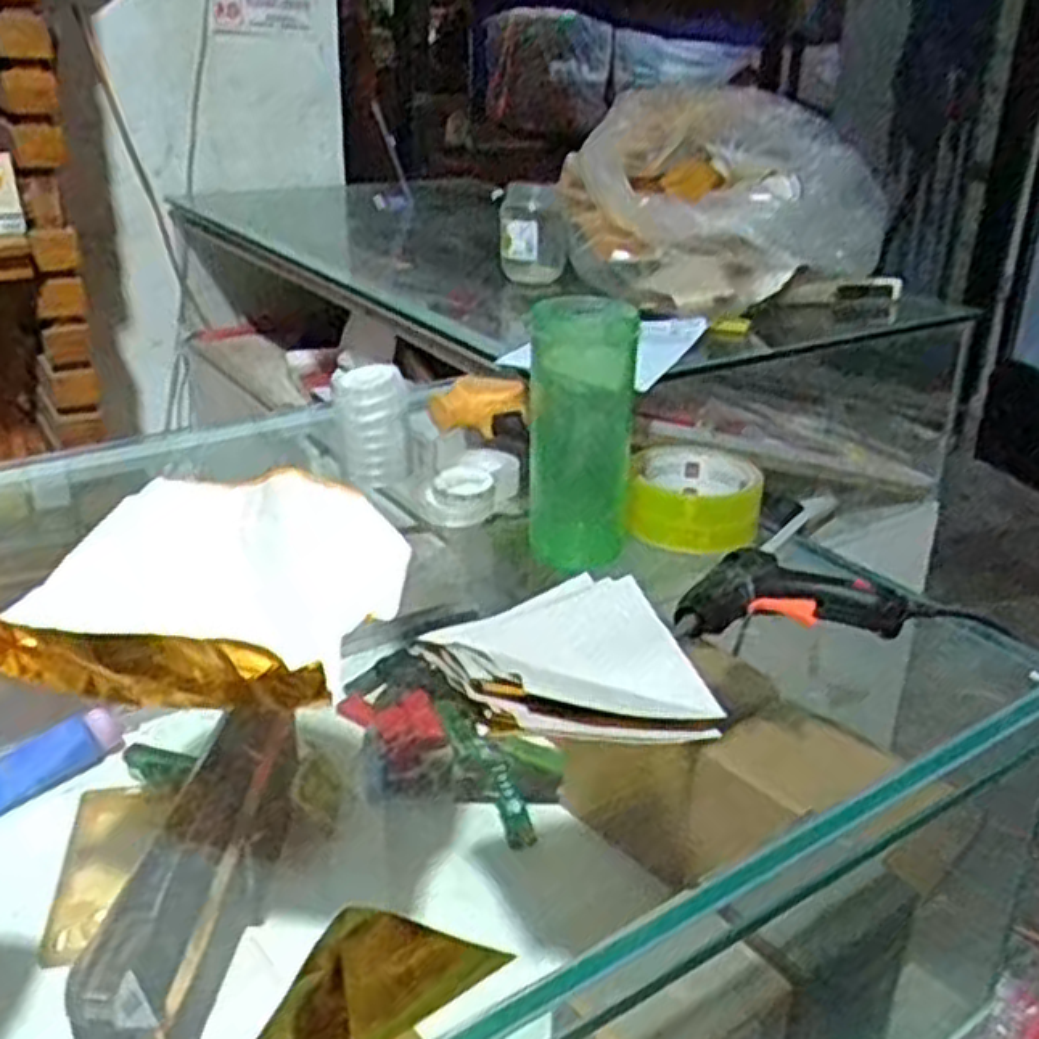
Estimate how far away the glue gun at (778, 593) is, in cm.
60.4
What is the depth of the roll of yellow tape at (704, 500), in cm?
72.0
